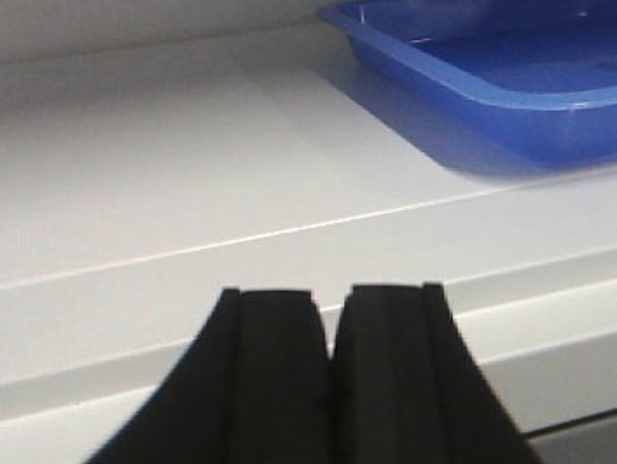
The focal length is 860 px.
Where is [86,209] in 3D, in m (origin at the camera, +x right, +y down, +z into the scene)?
(-0.084, -0.009, 0.330)

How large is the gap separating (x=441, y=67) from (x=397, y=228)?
9.1 centimetres

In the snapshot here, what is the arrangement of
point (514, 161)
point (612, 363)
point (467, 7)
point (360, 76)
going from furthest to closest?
point (467, 7), point (360, 76), point (514, 161), point (612, 363)

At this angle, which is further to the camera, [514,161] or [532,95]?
[514,161]

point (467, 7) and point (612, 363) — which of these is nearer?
point (612, 363)

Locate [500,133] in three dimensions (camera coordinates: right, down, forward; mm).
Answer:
(71, -36, 315)

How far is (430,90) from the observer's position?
0.363m

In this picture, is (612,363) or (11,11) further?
(11,11)

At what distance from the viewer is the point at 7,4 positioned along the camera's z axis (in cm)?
57.0

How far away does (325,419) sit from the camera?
9.1 centimetres

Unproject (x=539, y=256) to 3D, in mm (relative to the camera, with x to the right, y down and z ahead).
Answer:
(70, 7, 262)

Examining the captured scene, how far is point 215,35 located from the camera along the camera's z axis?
2.012 ft

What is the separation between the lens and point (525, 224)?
280 millimetres

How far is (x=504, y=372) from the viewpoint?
0.228 m

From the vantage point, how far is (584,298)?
0.813 feet

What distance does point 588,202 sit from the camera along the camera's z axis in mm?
289

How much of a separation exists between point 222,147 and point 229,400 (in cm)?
29.7

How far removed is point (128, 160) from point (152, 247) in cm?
9.6

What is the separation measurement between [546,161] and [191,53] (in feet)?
1.045

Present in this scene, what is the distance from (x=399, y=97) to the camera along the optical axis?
1.395 ft

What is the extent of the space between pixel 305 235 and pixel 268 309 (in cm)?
18.1

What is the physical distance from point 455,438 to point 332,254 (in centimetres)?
19.2

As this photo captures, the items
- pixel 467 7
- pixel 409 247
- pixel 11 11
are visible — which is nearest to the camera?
pixel 409 247
